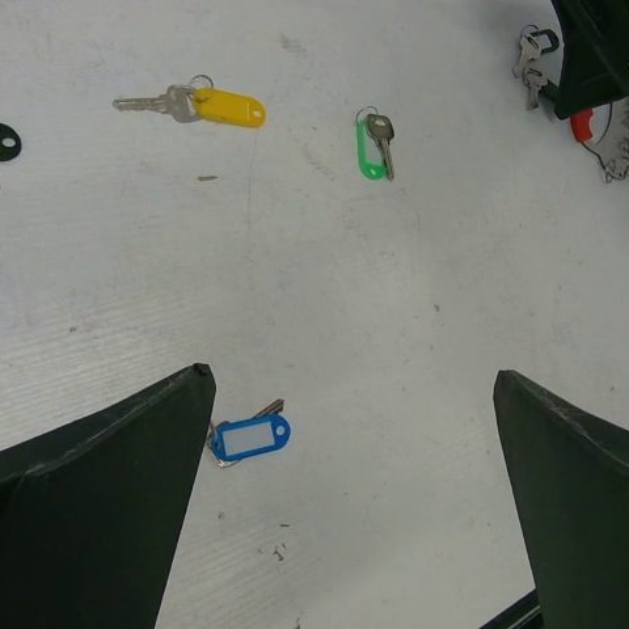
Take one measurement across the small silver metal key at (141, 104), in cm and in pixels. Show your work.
Real size ≈ 4.5 cm
Edges: (113, 104), (189, 104)
Apparent size = 189 - 113 = 76 px
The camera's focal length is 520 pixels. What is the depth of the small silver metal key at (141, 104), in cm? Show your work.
Distance = focal length · real size / apparent size = 520 · 4.5 / 76 = 30.8 cm
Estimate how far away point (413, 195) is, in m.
0.399
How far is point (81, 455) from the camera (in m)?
0.085
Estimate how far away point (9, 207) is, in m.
0.280
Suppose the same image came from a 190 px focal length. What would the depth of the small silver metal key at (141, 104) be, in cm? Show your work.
Distance = focal length · real size / apparent size = 190 · 4.5 / 76 = 11.2 cm
